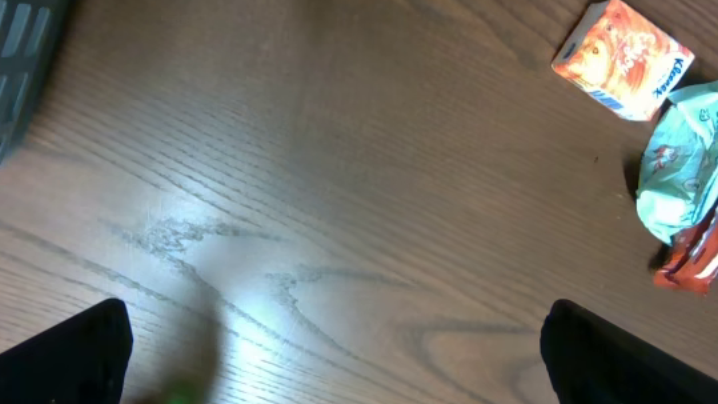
Let me know whether the orange box exceeds 20 centimetres in width. Write 1 for yes and 0 for no. 0
i need the depth for the teal packet
Use centimeters. Use a full sentence. The camera is separated from the teal packet by 30.3 centimetres.
How distant is the teal packet near (x=700, y=131) from the orange box near (x=622, y=60) (centimeters)? Use a full sentence. The segment joining the orange box near (x=622, y=60) and the teal packet near (x=700, y=131) has a length of 8.6 centimetres.
